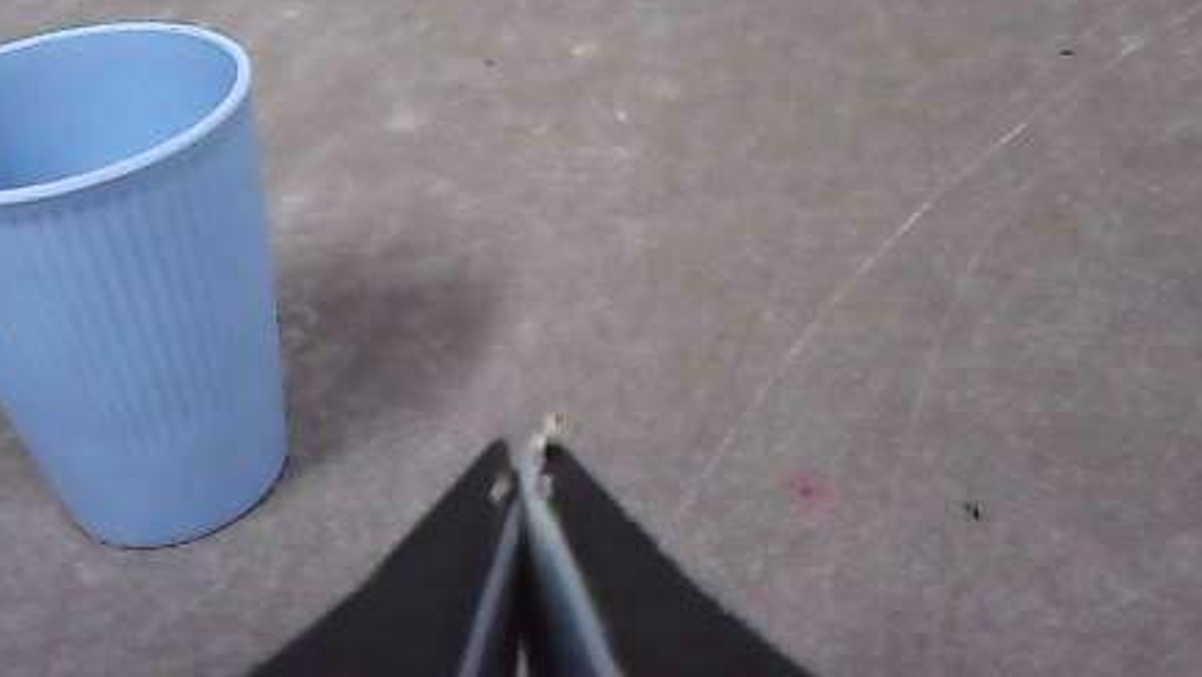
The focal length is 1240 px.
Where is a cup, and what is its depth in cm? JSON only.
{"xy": [161, 338], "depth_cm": 26.5}
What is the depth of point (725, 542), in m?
0.283
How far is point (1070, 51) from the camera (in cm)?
46.6
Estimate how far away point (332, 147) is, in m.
0.465
